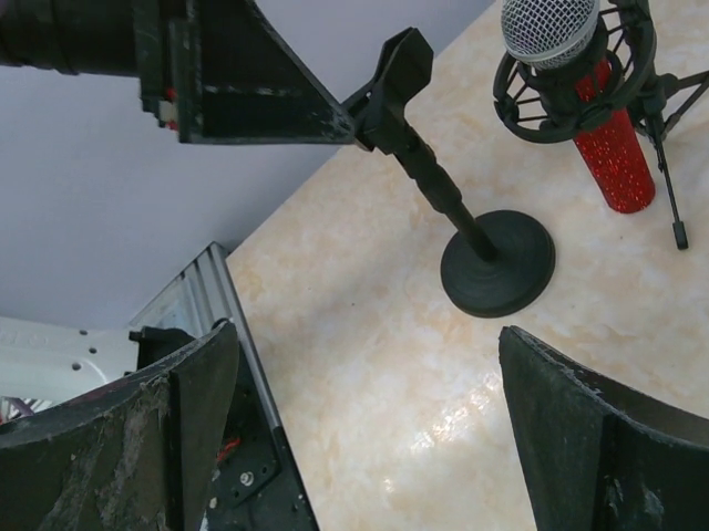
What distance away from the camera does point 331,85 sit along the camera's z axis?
27.33 inches

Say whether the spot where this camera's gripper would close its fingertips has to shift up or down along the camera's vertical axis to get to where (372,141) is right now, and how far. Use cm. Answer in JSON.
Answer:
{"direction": "up", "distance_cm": 10.0}

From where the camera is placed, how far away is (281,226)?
692 millimetres

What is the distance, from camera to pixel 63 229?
26.37 inches

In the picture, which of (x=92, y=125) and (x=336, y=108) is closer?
(x=336, y=108)

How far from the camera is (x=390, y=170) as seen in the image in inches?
24.00

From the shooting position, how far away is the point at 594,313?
378 millimetres

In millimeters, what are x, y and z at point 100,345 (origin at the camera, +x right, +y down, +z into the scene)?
(-227, 72, 438)

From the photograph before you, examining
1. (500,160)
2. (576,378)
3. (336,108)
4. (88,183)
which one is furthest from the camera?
(88,183)

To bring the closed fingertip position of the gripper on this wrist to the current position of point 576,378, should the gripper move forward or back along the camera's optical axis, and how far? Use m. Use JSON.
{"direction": "back", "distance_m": 0.052}

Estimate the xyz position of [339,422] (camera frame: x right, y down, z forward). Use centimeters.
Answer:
(-1.4, 15.5, 47.4)

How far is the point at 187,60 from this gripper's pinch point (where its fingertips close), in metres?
0.138

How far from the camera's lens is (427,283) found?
0.492m

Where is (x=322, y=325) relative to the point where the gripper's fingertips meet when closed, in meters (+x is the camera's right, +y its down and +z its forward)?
(-0.040, 0.047, 0.402)

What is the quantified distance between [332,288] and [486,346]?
0.212m

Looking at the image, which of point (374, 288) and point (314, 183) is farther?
point (314, 183)

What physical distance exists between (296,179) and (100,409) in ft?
2.295

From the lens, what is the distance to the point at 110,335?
1.472 feet

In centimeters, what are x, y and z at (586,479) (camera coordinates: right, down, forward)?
(4.3, 4.0, 8.5)

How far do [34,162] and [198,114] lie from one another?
1.696 feet

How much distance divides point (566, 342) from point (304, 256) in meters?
0.353

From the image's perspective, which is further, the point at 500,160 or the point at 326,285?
the point at 326,285

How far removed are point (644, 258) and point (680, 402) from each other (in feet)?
0.386

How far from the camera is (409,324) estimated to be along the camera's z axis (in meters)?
0.481

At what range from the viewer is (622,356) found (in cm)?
35.0

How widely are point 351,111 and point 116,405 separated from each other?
25.6 centimetres

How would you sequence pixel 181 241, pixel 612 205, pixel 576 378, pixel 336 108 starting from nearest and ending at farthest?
pixel 576 378 → pixel 336 108 → pixel 612 205 → pixel 181 241
